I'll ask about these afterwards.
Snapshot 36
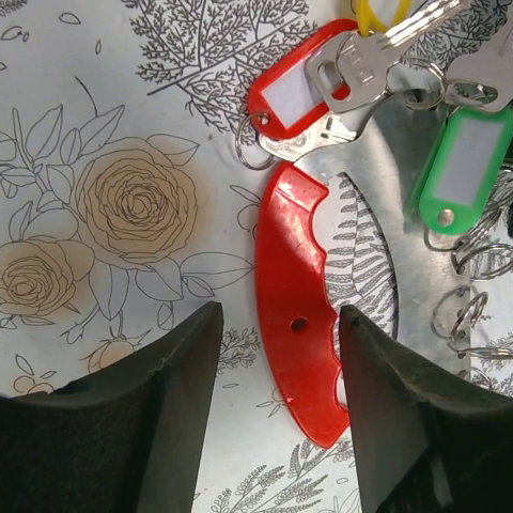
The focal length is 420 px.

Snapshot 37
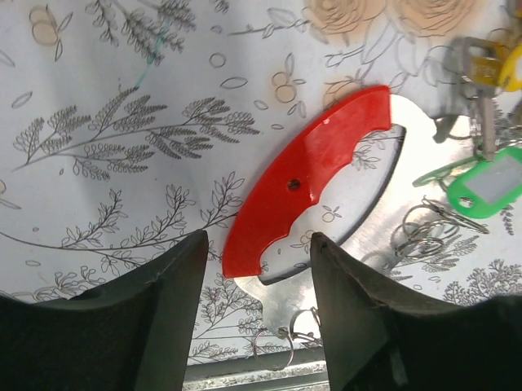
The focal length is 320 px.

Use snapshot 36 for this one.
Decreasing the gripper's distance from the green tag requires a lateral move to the right.
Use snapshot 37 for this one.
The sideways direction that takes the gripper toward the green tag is right.
